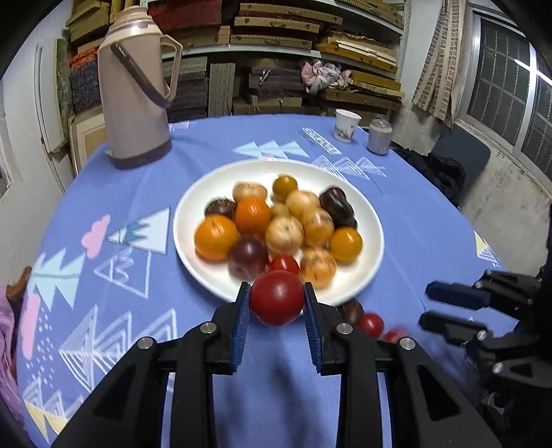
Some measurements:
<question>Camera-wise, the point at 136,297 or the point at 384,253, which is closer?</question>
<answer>the point at 136,297</answer>
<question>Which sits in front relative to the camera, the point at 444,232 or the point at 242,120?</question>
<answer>the point at 444,232</answer>
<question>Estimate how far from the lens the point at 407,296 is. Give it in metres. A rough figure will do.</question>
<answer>0.22 metres</answer>
